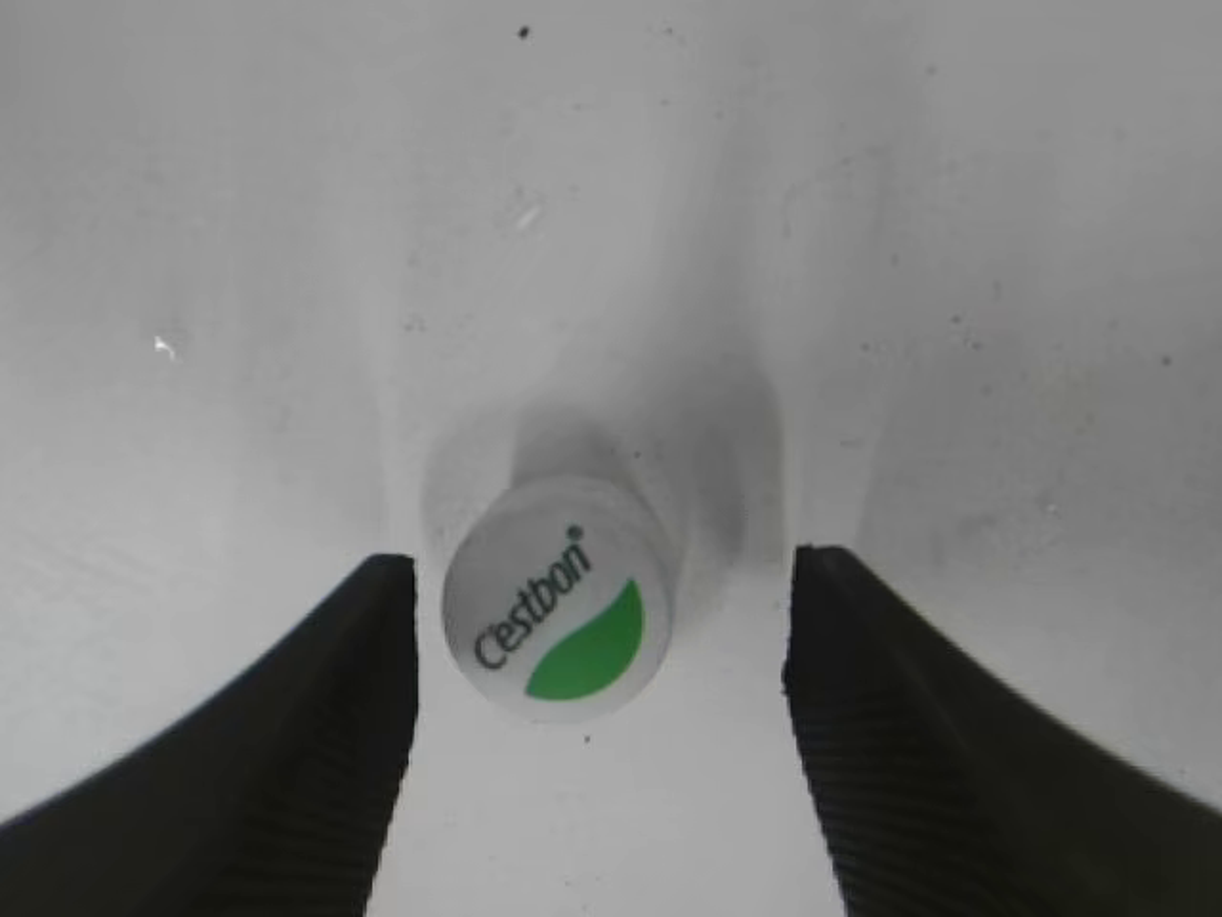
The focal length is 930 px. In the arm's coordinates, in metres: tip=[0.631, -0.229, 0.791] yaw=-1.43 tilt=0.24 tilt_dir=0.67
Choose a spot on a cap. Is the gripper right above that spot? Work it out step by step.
Cap: at (556, 623)
Where the gripper would land: (606, 620)
Error right in the picture ≈ -0.006 m
Error up in the picture ≈ 0.000 m
Picture right, in the arm's axes = (cos(yaw), sin(yaw)) = (cos(-1.43), sin(-1.43)) = (0.140, -0.990)
Picture up, in the arm's axes = (-sin(yaw), cos(yaw)) = (0.990, 0.140)
Move = error right · picture right + error up · picture up = -0.006 · (0.140, -0.990) + 0.000 · (0.990, 0.140) = (-0.001, 0.006) m
Goal = tip + move = (0.631, -0.229) + (-0.001, 0.006) = (0.630, -0.223) m
Length of the move = √((-0.001)² + 0.006²) = 0.006 m
Lined up (within 0.02 m)? 0.006 < 0.02, so yes
